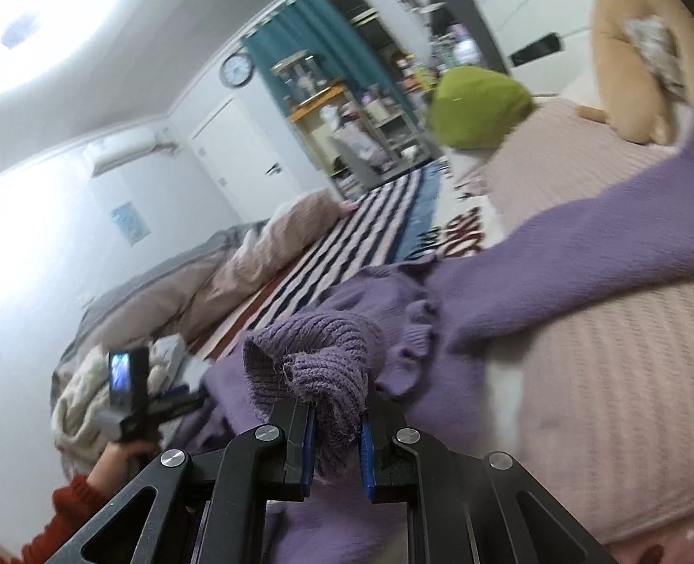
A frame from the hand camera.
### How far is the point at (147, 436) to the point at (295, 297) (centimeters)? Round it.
47 cm

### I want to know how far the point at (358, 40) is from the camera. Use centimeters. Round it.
222 cm

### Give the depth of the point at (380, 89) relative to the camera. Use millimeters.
2426 mm

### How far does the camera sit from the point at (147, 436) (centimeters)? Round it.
28 cm

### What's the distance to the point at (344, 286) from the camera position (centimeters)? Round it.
58 cm

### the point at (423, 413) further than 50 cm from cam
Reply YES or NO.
NO

